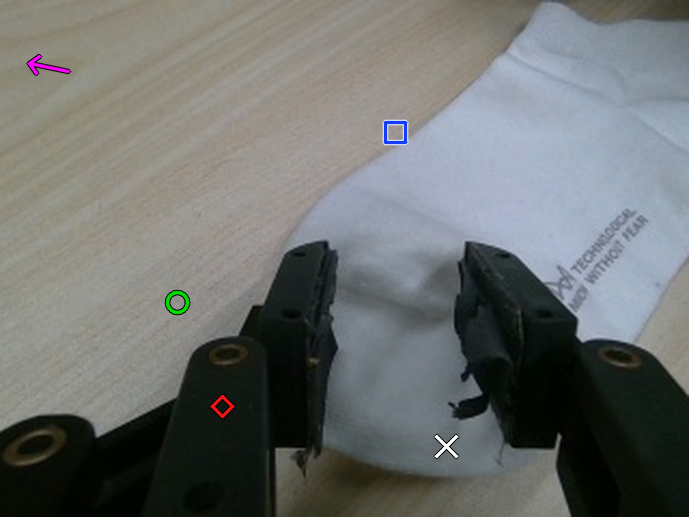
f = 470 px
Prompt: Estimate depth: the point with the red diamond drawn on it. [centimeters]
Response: 5.6 centimetres

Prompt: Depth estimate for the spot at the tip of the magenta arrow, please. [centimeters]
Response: 14.3 centimetres

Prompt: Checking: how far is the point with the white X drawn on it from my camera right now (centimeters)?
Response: 10.3 centimetres

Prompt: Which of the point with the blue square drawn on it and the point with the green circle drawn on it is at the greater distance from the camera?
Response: the point with the blue square drawn on it

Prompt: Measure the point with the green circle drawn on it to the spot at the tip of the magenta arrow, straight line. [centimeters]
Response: 9.4 centimetres

